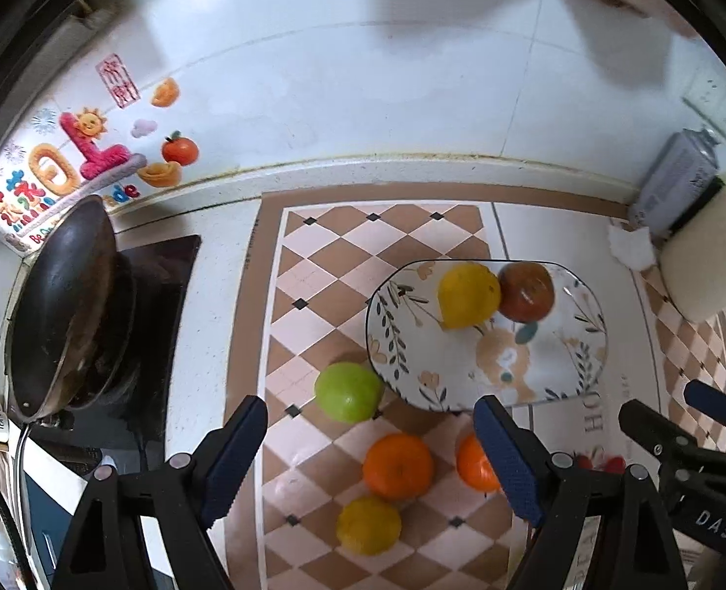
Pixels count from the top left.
### whats closer to the camera the surface at (532, 342) or the surface at (272, 285)
Return JSON.
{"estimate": "surface at (532, 342)"}

### The surface at (594, 355) is how far from the camera, in inches? Return JSON.
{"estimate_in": 10.2}

### Can you tell how far the surface at (136, 219) is from the camera, in inches? Return JSON.
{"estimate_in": 16.8}

### Please tell me the depth of the surface at (293, 98) as seen from the camera. I need it in inches. Return JSON.
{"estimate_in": 11.4}

### I need to know if the surface at (381, 82) is closer than 6.2 inches to the camera. Return JSON.
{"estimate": false}

### What's the depth to the surface at (505, 204), in inches? Return JSON.
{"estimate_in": 15.0}

